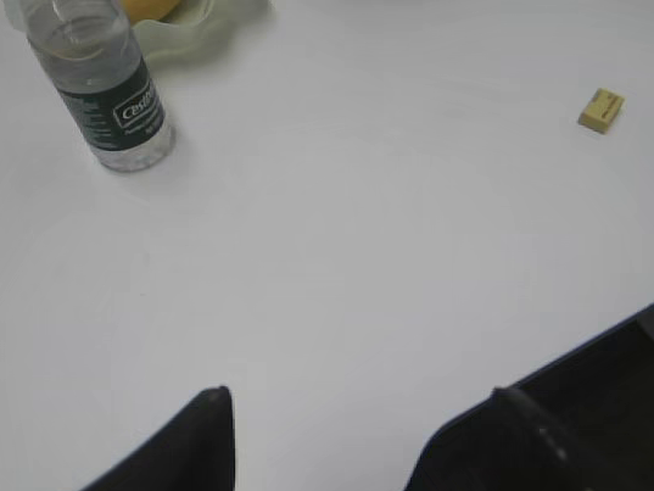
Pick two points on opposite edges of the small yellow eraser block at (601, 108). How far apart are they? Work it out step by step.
Physical size ~ 3.2 cm
Endpoints: (590, 128), (611, 93)
Apparent size = sqrt((611 - 590)**2 + (128 - 93)**2) = 41 px
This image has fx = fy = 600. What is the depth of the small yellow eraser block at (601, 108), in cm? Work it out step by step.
Depth = focal length * physical size / apparent size = 600 * 3.2 / 41 = 46.8 cm
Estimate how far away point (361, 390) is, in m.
0.34
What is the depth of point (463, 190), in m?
0.42
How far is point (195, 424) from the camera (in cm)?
9.9
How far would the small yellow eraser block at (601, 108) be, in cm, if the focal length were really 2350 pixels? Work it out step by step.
Depth = focal length * physical size / apparent size = 2350 * 3.2 / 41 = 183.4 cm
